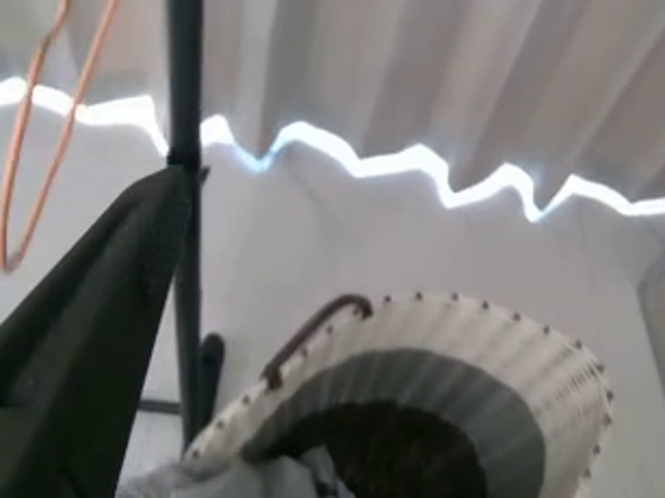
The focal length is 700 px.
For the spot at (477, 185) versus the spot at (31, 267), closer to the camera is the spot at (31, 267).
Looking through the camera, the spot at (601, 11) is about 1.07 metres away.
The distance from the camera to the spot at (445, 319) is 0.84 metres.
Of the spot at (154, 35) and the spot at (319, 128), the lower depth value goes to the spot at (154, 35).
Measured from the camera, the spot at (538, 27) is 1.10 metres away.
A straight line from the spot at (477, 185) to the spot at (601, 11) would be 0.48 metres long.
